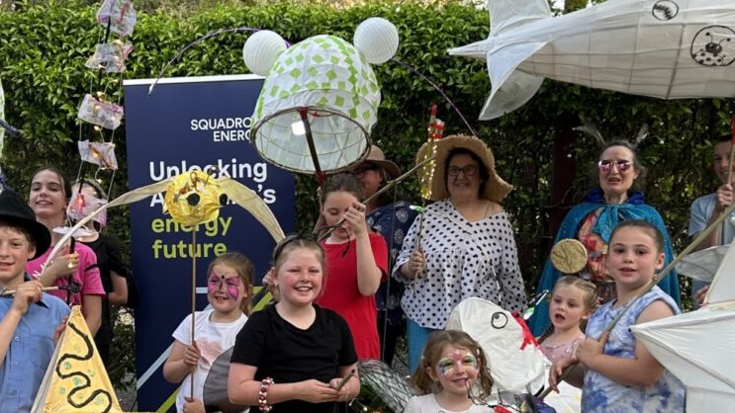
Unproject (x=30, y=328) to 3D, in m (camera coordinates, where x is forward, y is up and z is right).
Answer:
(3.27, -0.40, -1.10)

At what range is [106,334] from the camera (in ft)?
15.9

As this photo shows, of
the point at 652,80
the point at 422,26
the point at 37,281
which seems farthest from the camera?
the point at 422,26

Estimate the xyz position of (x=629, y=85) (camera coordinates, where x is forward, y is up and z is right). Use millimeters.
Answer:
(4503, 509, 1098)

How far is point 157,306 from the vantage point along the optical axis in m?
5.29

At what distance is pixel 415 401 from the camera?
11.2ft

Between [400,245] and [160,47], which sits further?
[160,47]

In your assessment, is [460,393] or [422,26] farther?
[422,26]

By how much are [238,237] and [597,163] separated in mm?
1968

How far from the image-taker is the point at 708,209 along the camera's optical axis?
4.95 meters

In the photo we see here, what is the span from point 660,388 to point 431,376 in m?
0.71

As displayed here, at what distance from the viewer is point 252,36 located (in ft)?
17.5

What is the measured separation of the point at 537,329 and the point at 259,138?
160 centimetres

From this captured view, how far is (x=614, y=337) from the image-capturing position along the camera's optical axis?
11.0ft

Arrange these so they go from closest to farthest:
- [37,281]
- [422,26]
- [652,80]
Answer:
[37,281], [652,80], [422,26]

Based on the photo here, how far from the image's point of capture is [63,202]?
4.36 metres

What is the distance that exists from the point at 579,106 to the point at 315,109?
178 centimetres

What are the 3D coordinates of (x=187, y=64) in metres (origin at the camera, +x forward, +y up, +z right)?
(5.91, 0.82, -1.04)

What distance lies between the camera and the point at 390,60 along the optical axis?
5.68m

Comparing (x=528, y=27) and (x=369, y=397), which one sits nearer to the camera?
(x=369, y=397)

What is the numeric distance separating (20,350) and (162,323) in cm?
204

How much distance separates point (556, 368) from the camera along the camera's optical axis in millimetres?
3448

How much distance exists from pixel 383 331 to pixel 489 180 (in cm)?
89
